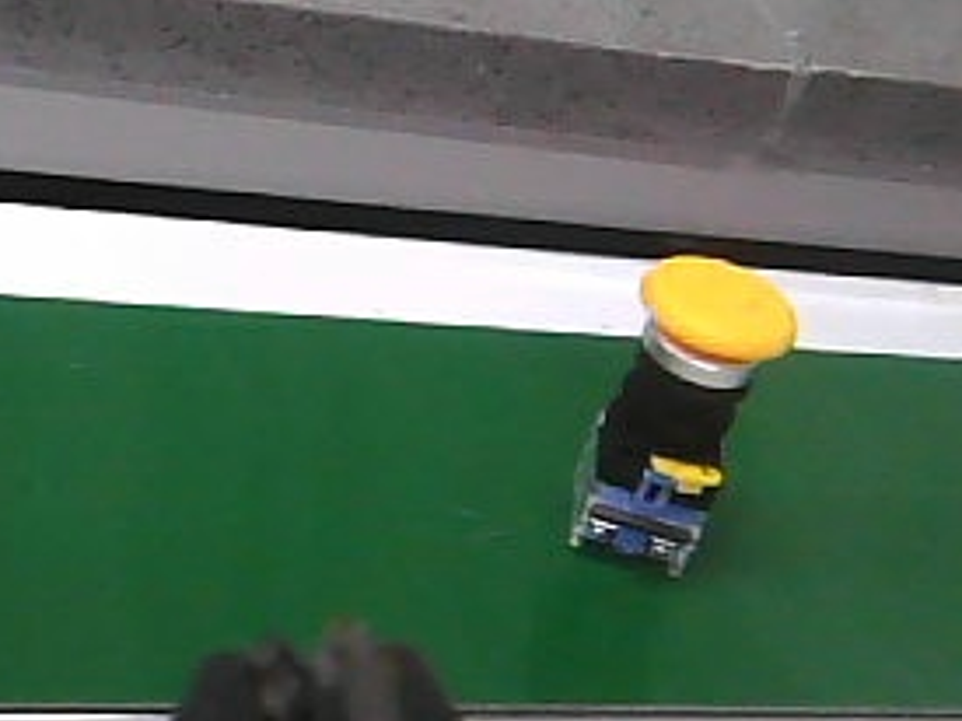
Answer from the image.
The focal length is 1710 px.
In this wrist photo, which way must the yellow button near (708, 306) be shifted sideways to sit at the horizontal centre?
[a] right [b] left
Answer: [b]
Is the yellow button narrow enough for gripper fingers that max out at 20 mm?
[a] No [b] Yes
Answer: [a]
